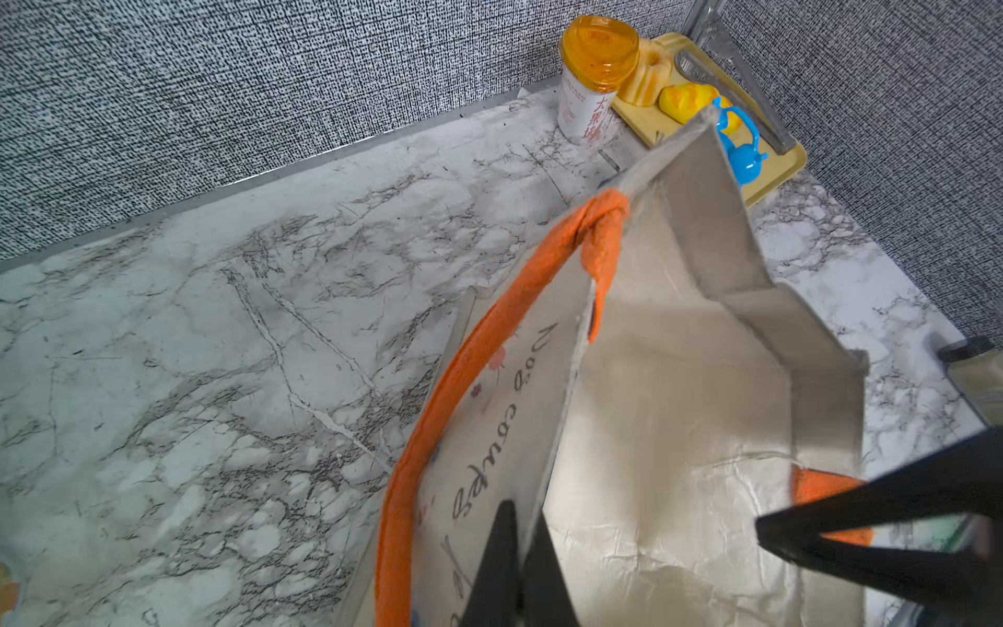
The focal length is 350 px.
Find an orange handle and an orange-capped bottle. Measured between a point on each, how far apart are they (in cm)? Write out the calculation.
Orange handle: pixel (590, 229), depth ≈ 10.8 cm
Orange-capped bottle: pixel (601, 40), depth ≈ 40.8 cm
Offset across the image ≈ 28.9 cm
Depth offset = 40.8 - 10.8 = 30.0 cm
Distance = √(offset across the image² + depth offset²) = √(28.9² + 30.0²) = 41.7 cm
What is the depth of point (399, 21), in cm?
39.1
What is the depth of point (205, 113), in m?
0.359
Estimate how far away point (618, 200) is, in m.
0.107
